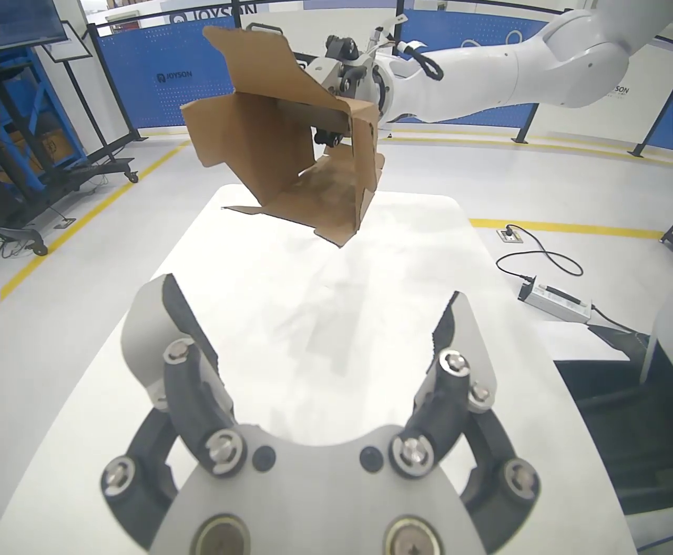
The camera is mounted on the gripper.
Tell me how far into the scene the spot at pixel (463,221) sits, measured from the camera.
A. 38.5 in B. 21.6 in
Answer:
B.
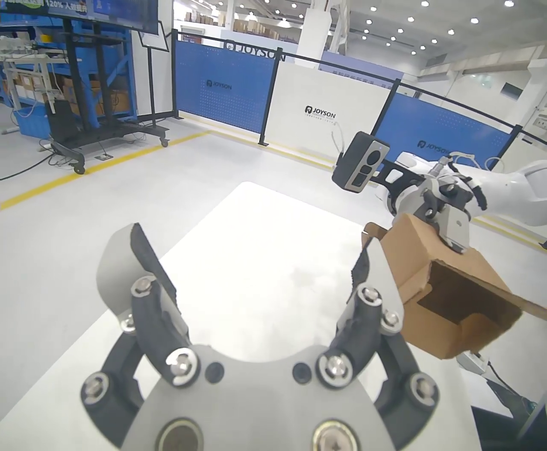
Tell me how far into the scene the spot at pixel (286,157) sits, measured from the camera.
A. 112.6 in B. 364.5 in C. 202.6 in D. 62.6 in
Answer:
A.
